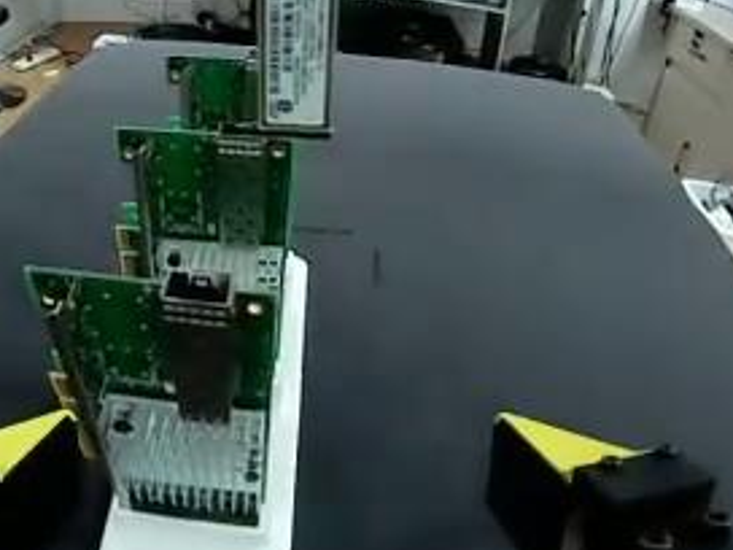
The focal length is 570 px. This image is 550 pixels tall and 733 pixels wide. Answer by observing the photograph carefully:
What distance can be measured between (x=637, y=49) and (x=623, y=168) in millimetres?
2007

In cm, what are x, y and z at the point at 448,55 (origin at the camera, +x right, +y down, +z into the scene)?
(42.9, -106.7, 263.5)

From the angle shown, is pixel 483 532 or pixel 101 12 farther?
pixel 101 12

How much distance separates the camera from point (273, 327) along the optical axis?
142mm

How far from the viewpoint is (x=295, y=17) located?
0.353 feet

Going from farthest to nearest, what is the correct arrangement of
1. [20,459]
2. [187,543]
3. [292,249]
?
1. [292,249]
2. [187,543]
3. [20,459]

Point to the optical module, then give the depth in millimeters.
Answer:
[303, 39], 110 millimeters

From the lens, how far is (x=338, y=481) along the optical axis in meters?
0.255

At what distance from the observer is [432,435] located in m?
0.283

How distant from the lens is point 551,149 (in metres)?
0.554

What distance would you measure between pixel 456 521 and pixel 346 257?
19.4 cm

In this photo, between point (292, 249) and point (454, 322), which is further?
point (292, 249)

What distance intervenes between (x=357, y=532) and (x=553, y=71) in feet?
8.569

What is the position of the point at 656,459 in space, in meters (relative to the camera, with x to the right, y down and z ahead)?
(0.048, 0.031, 0.080)

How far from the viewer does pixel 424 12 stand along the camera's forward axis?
2.542 metres

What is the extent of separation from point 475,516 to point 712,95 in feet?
6.223

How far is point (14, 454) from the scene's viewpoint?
0.080 m

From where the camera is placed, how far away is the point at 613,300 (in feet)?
1.258
